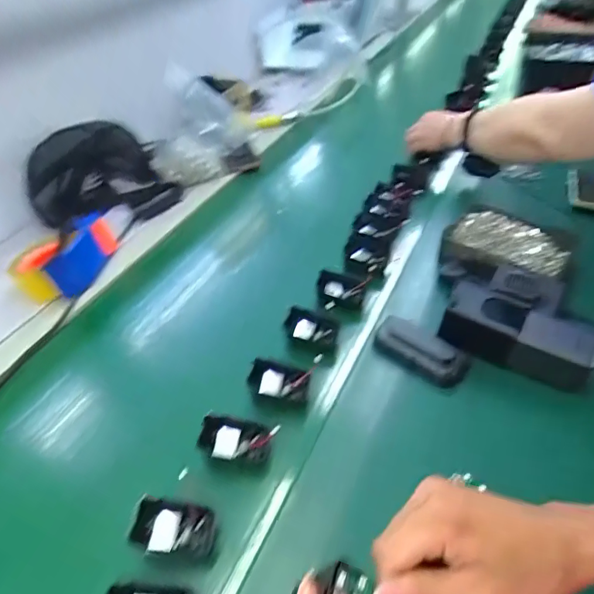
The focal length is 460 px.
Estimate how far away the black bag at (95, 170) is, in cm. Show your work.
Opposite edges: (25, 186), (182, 187)
Physical size ≈ 29.3 cm
Size in pixels = √((182 − 25)² + (187 − 186)²) = 157 px
Distance = focal length × physical size / size in pixels = 460 × 29.3 / 157 = 85.8 cm
